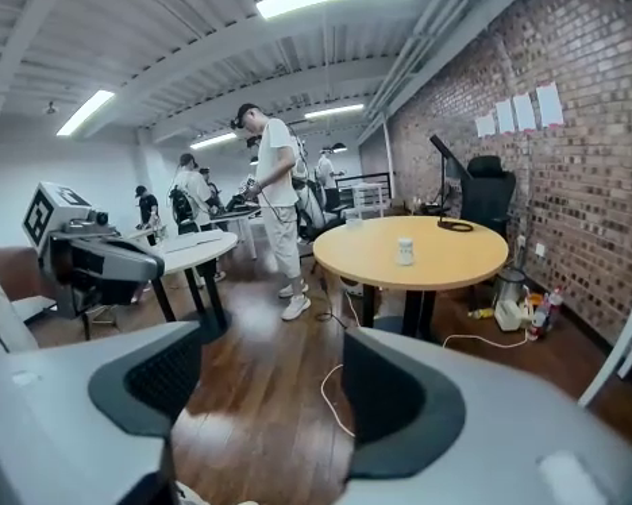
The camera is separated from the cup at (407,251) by 0.76 m.
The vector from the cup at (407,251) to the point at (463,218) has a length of 1.39 m.
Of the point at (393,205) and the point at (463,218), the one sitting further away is the point at (393,205).
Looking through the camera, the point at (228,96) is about 2.77 m away.
